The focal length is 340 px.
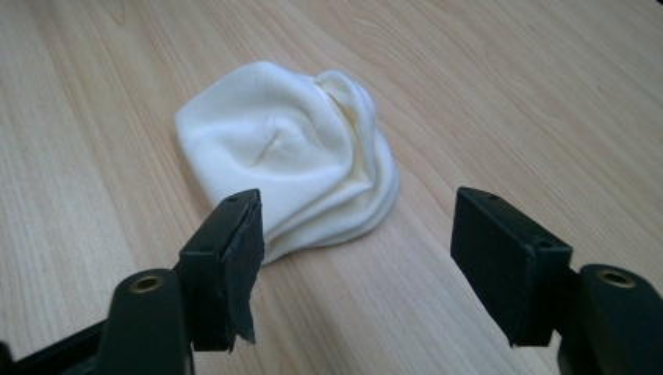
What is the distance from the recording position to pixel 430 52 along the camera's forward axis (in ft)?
0.818

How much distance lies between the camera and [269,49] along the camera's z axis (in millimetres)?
223

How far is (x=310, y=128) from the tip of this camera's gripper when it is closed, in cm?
5.6

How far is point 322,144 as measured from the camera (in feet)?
0.503

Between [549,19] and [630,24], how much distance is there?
0.292 feet

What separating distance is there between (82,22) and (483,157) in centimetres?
26.0

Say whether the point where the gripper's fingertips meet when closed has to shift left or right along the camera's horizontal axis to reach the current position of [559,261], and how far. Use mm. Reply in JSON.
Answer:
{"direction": "right", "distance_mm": 35}

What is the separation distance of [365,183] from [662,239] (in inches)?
7.56

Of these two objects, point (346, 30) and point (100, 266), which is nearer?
point (100, 266)

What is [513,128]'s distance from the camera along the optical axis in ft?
0.744

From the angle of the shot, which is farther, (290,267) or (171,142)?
(171,142)

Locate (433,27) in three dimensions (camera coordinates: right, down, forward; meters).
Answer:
(0.081, -0.125, 0.265)

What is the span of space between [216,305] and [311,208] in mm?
88

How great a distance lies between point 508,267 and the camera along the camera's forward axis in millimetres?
74

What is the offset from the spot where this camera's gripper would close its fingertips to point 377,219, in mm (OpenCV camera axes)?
(14, 10, 57)

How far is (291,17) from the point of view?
9.48 inches

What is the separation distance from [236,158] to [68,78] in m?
0.112

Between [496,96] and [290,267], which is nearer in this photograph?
[290,267]

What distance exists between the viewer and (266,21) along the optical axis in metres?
0.235

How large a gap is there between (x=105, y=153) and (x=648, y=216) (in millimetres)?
314

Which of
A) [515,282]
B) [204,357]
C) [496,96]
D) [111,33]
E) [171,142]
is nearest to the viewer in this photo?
[515,282]

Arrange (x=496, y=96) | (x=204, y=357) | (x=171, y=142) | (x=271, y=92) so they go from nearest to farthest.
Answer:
1. (x=204, y=357)
2. (x=271, y=92)
3. (x=171, y=142)
4. (x=496, y=96)

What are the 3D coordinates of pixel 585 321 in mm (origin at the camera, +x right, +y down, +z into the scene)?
(46, 24, 60)

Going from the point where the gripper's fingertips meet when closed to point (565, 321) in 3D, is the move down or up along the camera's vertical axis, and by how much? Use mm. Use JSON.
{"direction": "down", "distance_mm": 20}

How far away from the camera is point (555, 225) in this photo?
19.6 cm

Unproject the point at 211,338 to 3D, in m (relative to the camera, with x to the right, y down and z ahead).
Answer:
(-0.024, 0.030, 0.067)

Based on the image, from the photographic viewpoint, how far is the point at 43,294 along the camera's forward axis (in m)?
0.135
